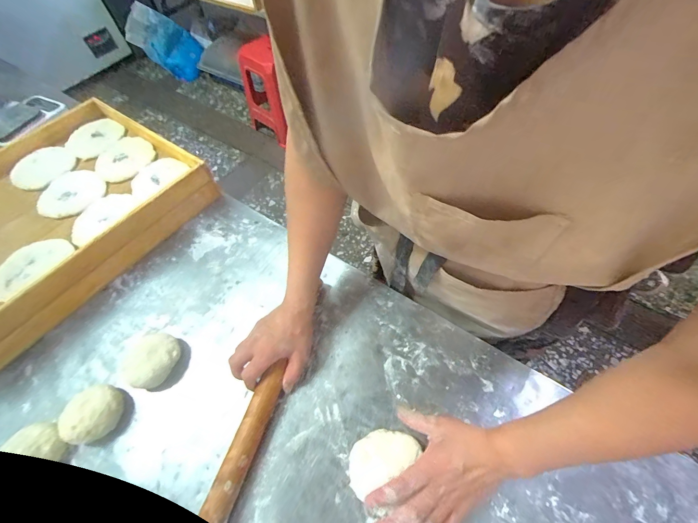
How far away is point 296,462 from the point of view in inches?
15.56

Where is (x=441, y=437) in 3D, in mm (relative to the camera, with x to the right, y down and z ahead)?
(108, 206, 360)

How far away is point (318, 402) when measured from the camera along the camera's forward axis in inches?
16.93

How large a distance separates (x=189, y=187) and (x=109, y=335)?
27.8 centimetres

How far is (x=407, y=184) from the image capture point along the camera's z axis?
20.2 cm

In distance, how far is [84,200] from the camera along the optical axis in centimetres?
58.7

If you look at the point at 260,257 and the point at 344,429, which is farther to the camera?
the point at 260,257

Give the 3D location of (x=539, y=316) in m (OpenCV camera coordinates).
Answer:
(0.245, 0.070, 0.396)

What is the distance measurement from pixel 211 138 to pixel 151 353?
1799mm

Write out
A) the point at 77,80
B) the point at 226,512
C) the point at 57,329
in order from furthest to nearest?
the point at 77,80, the point at 57,329, the point at 226,512

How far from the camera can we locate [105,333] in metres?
0.493

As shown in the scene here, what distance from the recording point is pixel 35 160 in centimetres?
61.6

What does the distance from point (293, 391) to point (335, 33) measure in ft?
1.361

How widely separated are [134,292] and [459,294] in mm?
524

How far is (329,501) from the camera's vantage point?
0.374 m

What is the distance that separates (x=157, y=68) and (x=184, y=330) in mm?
2515

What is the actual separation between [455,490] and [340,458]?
14.1 cm

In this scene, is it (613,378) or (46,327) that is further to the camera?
(46,327)

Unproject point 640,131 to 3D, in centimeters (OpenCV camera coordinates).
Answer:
(13.0, -5.8, 13.8)

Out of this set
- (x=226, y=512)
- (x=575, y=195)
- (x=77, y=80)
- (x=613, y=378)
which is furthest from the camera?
(x=77, y=80)

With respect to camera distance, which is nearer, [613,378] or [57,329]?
[613,378]

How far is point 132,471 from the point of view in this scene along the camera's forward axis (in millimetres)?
397

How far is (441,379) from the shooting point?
1.423ft
